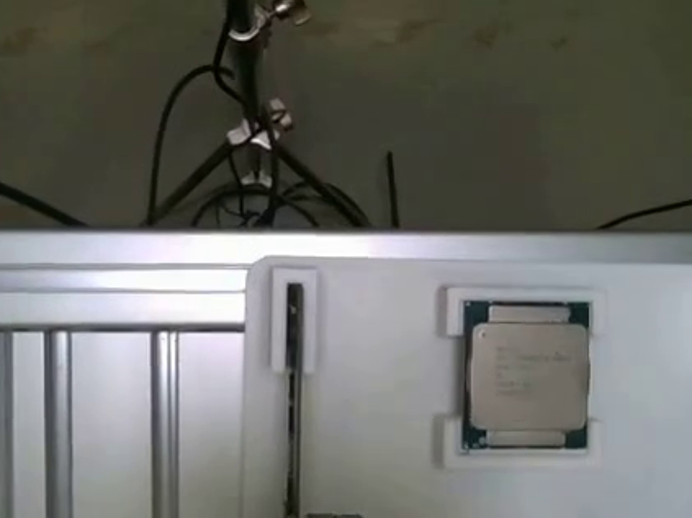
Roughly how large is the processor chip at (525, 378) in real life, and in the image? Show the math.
Actual size ≈ 5.0 cm
Edges: (525, 447), (527, 305)
Size in pixels = √((527 − 525)² + (447 − 305)²) = 142 px
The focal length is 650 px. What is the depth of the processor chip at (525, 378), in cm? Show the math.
Depth = focal length × actual size ÷ size in pixels = 650 × 5.0 ÷ 142 = 22.9 cm
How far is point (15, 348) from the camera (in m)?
0.240
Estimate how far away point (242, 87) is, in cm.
54.4
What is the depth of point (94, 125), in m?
1.080
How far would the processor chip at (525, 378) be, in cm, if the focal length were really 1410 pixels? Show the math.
Depth = focal length × actual size ÷ size in pixels = 1410 × 5.0 ÷ 142 = 49.6 cm
